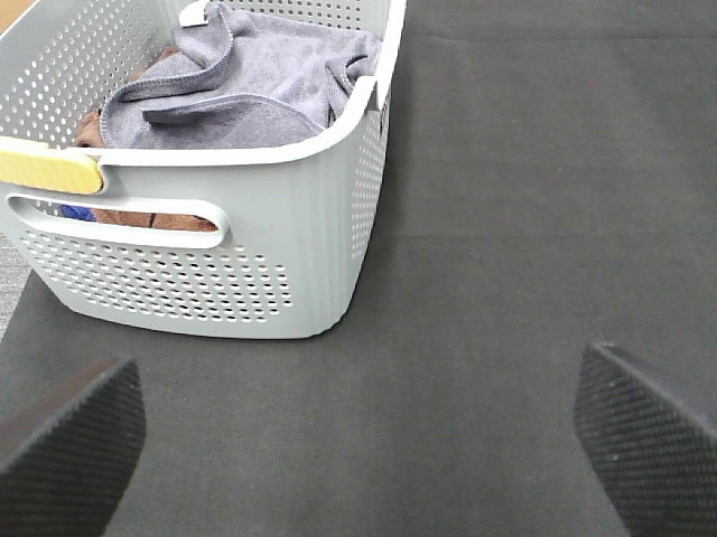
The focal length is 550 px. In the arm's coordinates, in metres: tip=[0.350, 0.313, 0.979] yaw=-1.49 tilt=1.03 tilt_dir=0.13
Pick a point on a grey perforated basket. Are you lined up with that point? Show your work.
Grey perforated basket: pixel (270, 263)
Going straight down, the gripper lands: below the picture
Error right in the picture: about -0.059 m
Error up in the picture: about 0.144 m
Picture right, in the arm's axes = (cos(yaw), sin(yaw)) = (cos(-1.49), sin(-1.49)) = (0.081, -0.997)
Picture up, in the arm's axes = (-sin(yaw), cos(yaw)) = (0.997, 0.081)
Move = error right * picture right + error up * picture up = -0.059 * (0.081, -0.997) + 0.144 * (0.997, 0.081) = (0.139, 0.070) m
Target = tip + move = (0.350, 0.313) + (0.139, 0.070) = (0.489, 0.383) m
Distance to move = sqrt(0.139^2 + 0.070^2) = 0.156 m
Lined up (within 0.02 m)? 0.156 >= 0.02, so no
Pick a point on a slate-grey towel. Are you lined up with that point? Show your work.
Slate-grey towel: pixel (252, 84)
Going straight down, the gripper lands: below the picture
Error right in the picture: about -0.105 m
Error up in the picture: about 0.377 m
Picture right, in the arm's axes = (cos(yaw), sin(yaw)) = (cos(-1.49), sin(-1.49)) = (0.081, -0.997)
Picture up, in the arm's axes = (-sin(yaw), cos(yaw)) = (0.997, 0.081)
Move = error right * picture right + error up * picture up = -0.105 * (0.081, -0.997) + 0.377 * (0.997, 0.081) = (0.367, 0.135) m
Target = tip + move = (0.350, 0.313) + (0.367, 0.135) = (0.717, 0.448) m
Distance to move = sqrt(0.367^2 + 0.135^2) = 0.391 m
Lined up (within 0.02 m)? 0.391 >= 0.02, so no
